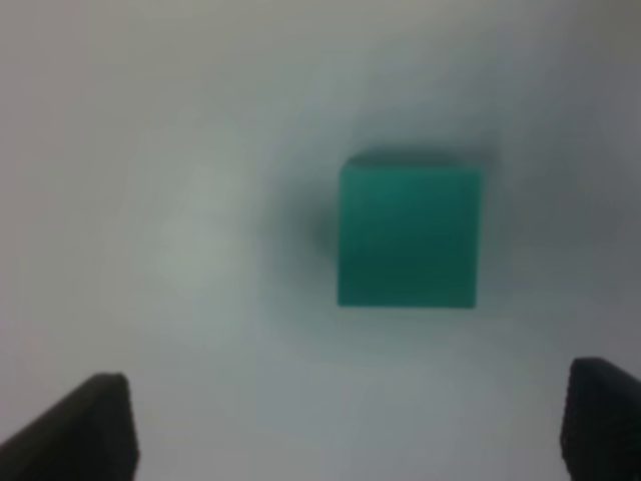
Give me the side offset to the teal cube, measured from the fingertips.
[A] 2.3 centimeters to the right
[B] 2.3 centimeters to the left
A
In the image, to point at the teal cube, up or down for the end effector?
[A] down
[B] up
B
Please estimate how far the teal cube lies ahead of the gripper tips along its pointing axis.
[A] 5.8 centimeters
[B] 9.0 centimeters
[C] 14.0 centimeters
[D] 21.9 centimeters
A
